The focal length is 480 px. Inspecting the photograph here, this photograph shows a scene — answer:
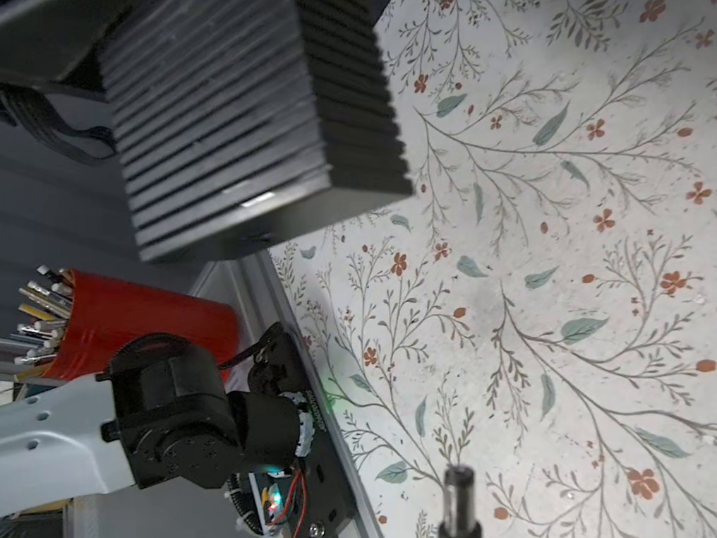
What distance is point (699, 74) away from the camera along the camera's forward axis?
0.836 feet

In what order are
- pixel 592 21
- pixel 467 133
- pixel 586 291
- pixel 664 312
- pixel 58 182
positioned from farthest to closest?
pixel 58 182
pixel 467 133
pixel 592 21
pixel 586 291
pixel 664 312

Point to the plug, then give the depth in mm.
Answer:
[456,493], 77 mm

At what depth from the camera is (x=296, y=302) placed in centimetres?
51.3

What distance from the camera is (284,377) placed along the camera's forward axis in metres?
0.478

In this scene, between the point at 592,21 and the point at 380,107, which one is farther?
the point at 592,21

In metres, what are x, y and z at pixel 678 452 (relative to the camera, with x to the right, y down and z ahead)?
(0.164, 0.088, 0.210)

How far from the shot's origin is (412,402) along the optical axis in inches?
14.11

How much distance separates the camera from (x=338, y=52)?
4.00 inches

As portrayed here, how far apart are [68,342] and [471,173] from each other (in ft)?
1.245

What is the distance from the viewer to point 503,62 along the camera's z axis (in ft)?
1.251

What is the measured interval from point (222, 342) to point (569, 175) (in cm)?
41.4

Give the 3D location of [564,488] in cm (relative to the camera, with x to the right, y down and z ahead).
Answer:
(11.9, 12.0, 25.1)

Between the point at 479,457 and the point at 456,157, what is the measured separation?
225 mm

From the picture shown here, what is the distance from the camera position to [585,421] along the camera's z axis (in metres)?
0.252

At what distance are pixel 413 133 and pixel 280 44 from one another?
360 mm

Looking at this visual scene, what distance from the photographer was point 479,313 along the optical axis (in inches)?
13.11

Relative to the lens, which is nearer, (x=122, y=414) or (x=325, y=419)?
(x=122, y=414)
